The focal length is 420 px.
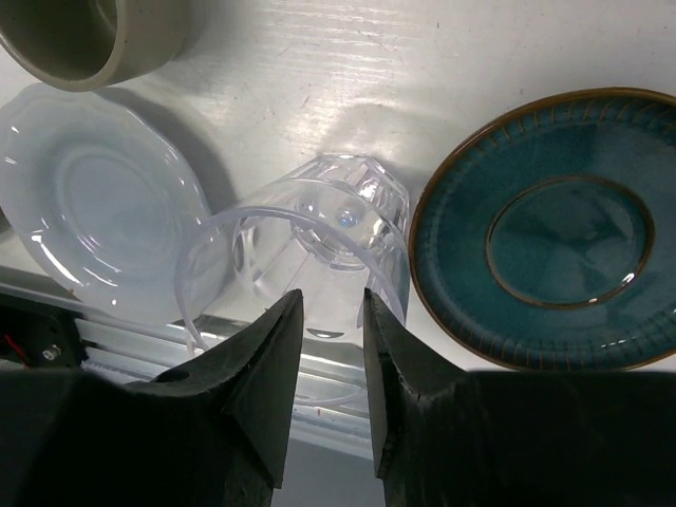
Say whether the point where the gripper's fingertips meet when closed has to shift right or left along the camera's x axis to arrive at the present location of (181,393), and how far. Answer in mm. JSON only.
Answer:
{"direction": "left", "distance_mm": 19}

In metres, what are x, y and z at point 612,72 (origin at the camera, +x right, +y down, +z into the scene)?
(0.102, -0.069, 0.157)

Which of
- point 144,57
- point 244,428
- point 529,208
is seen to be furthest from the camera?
point 529,208

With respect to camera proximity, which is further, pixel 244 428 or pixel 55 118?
pixel 55 118

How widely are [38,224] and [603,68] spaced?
315mm

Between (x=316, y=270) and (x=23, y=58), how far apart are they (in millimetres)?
154

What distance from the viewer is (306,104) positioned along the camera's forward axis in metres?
0.194

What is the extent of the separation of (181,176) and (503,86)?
6.32 inches

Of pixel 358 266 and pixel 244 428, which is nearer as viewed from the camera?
pixel 244 428

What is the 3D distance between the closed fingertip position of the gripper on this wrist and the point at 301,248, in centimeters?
7.8

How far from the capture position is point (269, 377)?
8.8 centimetres

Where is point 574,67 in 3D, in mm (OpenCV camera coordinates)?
(89, -72, 160)

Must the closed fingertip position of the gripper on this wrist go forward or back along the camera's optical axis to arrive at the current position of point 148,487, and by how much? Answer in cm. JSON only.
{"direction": "back", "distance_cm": 10.6}

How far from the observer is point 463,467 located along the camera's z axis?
1.27 inches

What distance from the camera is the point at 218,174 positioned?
22.5 centimetres

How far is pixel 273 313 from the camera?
0.395 ft

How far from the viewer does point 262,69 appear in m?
0.192

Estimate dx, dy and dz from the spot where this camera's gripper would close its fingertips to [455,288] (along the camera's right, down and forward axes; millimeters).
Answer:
(62, 0, 63)

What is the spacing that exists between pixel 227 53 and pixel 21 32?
0.079 metres

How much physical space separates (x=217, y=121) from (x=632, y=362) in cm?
24.0

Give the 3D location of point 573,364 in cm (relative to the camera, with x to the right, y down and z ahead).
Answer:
(11.7, 5.8, 21.2)

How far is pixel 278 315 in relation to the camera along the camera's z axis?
0.117 m

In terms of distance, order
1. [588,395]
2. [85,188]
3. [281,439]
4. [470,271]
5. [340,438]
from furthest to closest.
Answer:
1. [340,438]
2. [85,188]
3. [470,271]
4. [281,439]
5. [588,395]

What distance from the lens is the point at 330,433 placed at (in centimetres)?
30.5

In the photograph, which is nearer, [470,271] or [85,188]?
[470,271]

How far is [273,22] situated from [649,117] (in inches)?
6.17

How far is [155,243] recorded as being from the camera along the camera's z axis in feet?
0.823
